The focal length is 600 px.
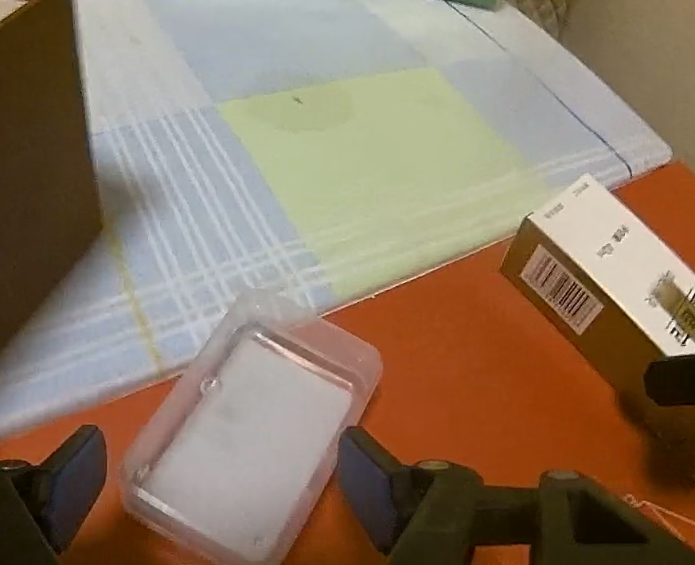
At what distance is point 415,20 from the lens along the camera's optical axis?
1.288ft

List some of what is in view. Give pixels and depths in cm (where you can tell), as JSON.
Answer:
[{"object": "checked cloth", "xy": [301, 139], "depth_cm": 29.2}, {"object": "clear plastic case", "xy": [249, 437]}]

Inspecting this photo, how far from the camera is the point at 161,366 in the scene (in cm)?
20.5

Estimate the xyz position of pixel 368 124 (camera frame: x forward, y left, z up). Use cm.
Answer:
(31.0, -1.3, 8.4)

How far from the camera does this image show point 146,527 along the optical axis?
0.17m

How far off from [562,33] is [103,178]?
0.88m

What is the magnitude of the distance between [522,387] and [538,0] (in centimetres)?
71.7

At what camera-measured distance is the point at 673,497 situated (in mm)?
218

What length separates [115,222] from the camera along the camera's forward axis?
0.783ft

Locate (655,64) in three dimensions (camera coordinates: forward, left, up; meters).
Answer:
(0.778, -0.487, 0.323)

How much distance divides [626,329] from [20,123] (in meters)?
0.23

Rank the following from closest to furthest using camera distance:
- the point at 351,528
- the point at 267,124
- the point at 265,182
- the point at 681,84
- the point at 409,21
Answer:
the point at 351,528 < the point at 265,182 < the point at 267,124 < the point at 409,21 < the point at 681,84

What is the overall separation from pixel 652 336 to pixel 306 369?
142 mm

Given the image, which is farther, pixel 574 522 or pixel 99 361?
pixel 99 361

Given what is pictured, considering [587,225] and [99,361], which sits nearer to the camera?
[99,361]

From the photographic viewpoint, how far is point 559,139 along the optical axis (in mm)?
342

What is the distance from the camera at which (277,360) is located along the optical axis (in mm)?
217

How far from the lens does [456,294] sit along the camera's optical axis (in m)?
0.26
